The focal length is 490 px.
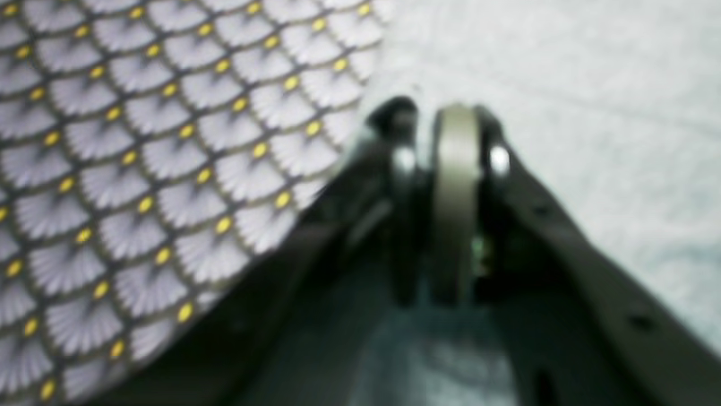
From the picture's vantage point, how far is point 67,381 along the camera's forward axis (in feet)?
0.723

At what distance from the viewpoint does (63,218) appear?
245 millimetres

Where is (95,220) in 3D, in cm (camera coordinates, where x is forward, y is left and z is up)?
(24.3, 11.8, -0.7)

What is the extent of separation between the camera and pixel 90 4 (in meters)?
0.286

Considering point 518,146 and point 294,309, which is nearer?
point 294,309

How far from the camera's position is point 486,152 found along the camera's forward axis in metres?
0.101

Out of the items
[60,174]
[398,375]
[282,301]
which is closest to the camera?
[282,301]

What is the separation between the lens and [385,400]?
0.201 meters

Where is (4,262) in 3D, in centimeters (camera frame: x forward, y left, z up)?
(24.0, 15.4, -2.5)

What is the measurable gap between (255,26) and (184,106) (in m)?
0.058

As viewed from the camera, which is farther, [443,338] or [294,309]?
[443,338]

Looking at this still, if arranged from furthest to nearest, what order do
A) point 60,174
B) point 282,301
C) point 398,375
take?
point 60,174
point 398,375
point 282,301

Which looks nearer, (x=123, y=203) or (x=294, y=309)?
(x=294, y=309)

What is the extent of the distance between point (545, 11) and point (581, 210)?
119 millimetres

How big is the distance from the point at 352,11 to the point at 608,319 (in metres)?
0.246

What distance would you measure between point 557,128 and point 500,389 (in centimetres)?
12.6

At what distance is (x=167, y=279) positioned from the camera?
0.230 metres

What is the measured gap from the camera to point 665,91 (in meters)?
0.233

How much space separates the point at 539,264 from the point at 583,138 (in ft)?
0.582

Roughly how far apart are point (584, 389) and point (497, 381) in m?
0.142

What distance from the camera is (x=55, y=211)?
24.6 centimetres

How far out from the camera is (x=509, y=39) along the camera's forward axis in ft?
0.832

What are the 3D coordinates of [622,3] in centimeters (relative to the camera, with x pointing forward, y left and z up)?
(25.4, -15.0, 11.5)
